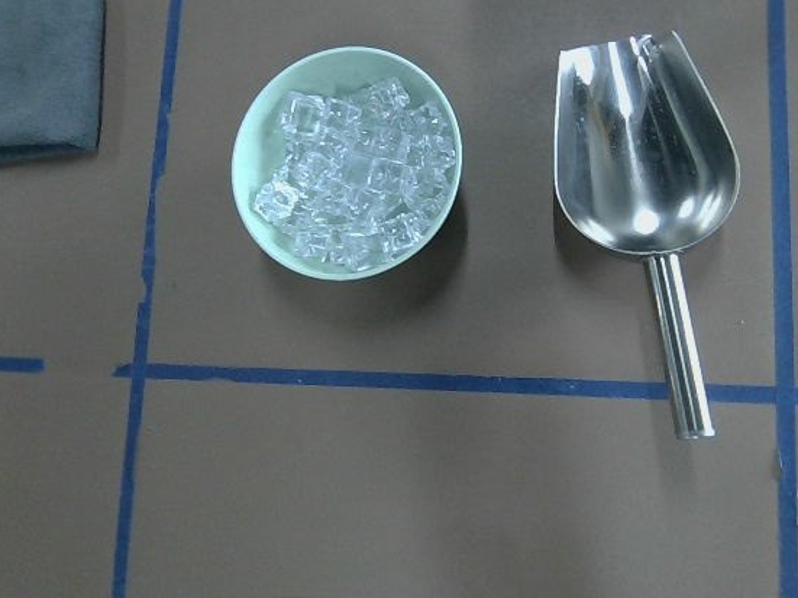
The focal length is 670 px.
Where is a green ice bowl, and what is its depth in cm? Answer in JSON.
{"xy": [338, 70], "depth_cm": 39.8}
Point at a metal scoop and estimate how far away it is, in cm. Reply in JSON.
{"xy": [648, 167], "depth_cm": 38.1}
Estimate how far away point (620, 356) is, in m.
0.394
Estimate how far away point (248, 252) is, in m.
0.441
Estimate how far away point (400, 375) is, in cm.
41.3
